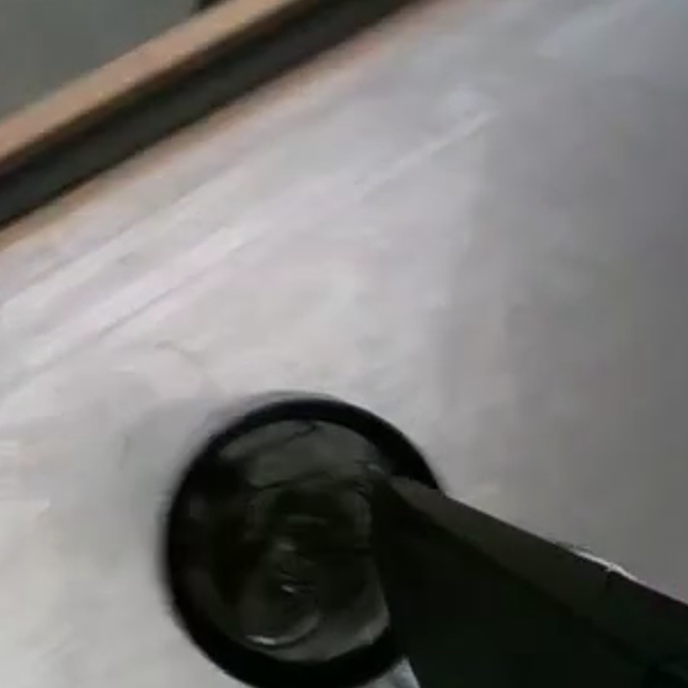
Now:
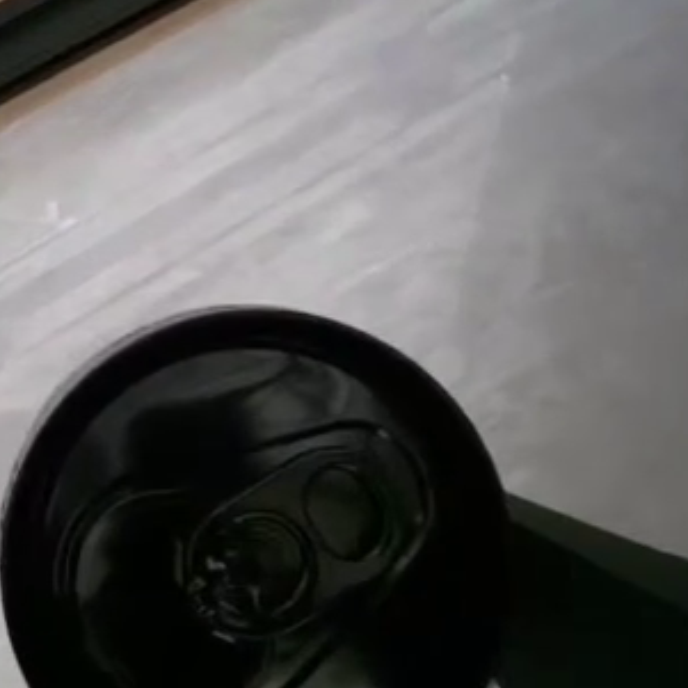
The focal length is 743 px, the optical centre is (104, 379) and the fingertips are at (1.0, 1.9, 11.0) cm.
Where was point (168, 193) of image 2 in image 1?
[197, 262]
